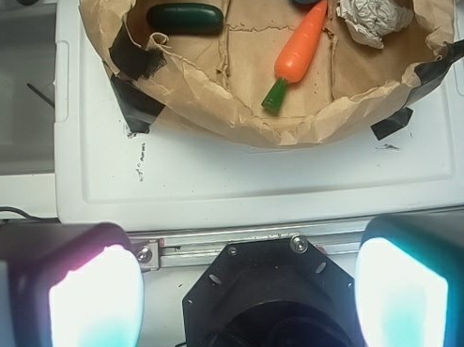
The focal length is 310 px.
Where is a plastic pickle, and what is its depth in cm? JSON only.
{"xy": [184, 18], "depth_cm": 27.8}
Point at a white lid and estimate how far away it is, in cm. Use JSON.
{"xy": [259, 173], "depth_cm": 28.4}
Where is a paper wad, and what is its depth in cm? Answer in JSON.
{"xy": [374, 14], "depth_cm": 25.4}
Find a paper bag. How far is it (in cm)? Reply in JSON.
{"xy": [184, 93], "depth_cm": 17.5}
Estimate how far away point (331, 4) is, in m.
0.279
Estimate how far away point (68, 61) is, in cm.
30.4
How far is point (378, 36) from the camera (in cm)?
26.1
